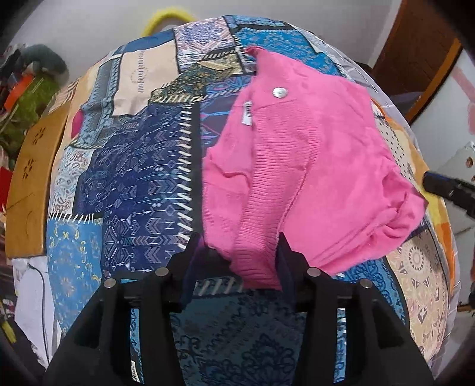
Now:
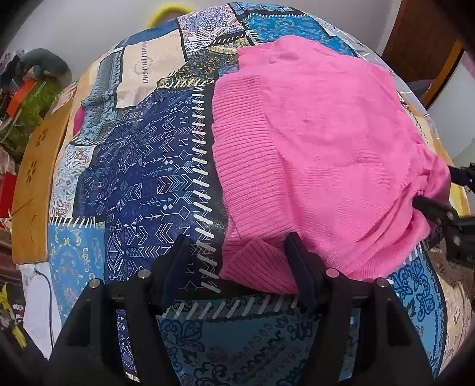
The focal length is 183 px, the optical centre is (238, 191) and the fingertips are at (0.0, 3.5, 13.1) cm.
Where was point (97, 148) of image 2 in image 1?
[96, 152]
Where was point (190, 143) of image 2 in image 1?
[177, 154]
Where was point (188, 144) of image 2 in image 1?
[175, 155]
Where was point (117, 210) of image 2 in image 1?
[115, 207]
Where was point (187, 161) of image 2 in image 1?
[173, 169]
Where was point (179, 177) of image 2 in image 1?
[167, 182]
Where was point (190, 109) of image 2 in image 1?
[178, 124]
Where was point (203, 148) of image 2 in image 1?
[188, 159]
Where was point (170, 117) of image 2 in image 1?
[162, 130]
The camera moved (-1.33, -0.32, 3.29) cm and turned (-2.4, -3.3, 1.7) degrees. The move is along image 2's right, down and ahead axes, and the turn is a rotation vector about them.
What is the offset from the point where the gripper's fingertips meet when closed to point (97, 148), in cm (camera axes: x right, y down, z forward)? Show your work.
In image 1: (96, 152)
Lens distortion: too large to triangulate
Estimated depth ≈ 21.6 cm
Right of the camera ≈ -21.9 cm
Down from the camera ≈ -6.7 cm
From the fingertips = (right, down, depth) - fingertips = (-21.9, -6.7, 21.6) - (0.0, 3.5, 13.1) = (-21.9, -10.2, 8.5) cm
Between the fingers? no
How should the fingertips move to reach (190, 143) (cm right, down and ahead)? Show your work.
In image 1: (177, 154)
Lens distortion: small
With the camera's turn undone = (177, 154) rotated by (2.4, 3.3, -1.7) degrees = (187, 148)
Parallax in y = 148 - 143 = 5 px, too small to triangulate
Estimated depth ≈ 15.7 cm
Right of the camera ≈ -4.3 cm
Down from the camera ≈ -4.4 cm
From the fingertips = (right, down, depth) - fingertips = (-4.3, -4.4, 15.7) - (0.0, 3.5, 13.1) = (-4.3, -7.9, 2.6) cm
Between the fingers? no
